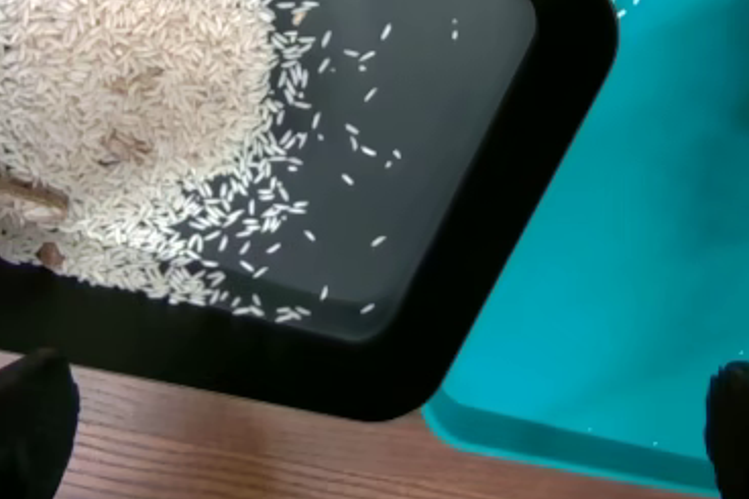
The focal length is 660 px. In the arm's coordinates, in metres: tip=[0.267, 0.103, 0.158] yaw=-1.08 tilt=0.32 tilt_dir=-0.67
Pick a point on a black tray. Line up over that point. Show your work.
Black tray: pixel (485, 96)
Spot straight below the gripper: (263, 103)
Error right in the image: about 0.090 m
Error up in the image: about -0.003 m
Image right, in the arm's axes = (cos(yaw), sin(yaw)) = (cos(-1.08), sin(-1.08)) = (0.471, -0.882)
Image up, in the arm's axes = (-sin(yaw), cos(yaw)) = (0.882, 0.471)
Move = error right * image right + error up * image up = 0.090 * (0.471, -0.882) + (-0.003) * (0.882, 0.471) = (0.040, -0.081) m
Goal = tip + move = (0.267, 0.103) + (0.040, -0.081) = (0.307, 0.022) m
Length of the move = sqrt(0.040^2 + (-0.081)^2) = 0.090 m
Lined up already (within 0.02 m)? 0.090 >= 0.02, so no
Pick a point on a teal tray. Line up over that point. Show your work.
Teal tray: pixel (662, 284)
Spot straight below the gripper: (263, 103)
Error right in the image: about 0.196 m
Error up in the image: about -0.109 m
Image right, in the arm's axes = (cos(yaw), sin(yaw)) = (cos(-1.08), sin(-1.08)) = (0.471, -0.882)
Image up, in the arm's axes = (-sin(yaw), cos(yaw)) = (0.882, 0.471)
Move = error right * image right + error up * image up = 0.196 * (0.471, -0.882) + (-0.109) * (0.882, 0.471) = (-0.004, -0.224) m
Goal = tip + move = (0.267, 0.103) + (-0.004, -0.224) = (0.263, -0.121) m
Length of the move = sqrt((-0.004)^2 + (-0.224)^2) = 0.224 m
Lined up already (within 0.02 m)? 0.224 >= 0.02, so no
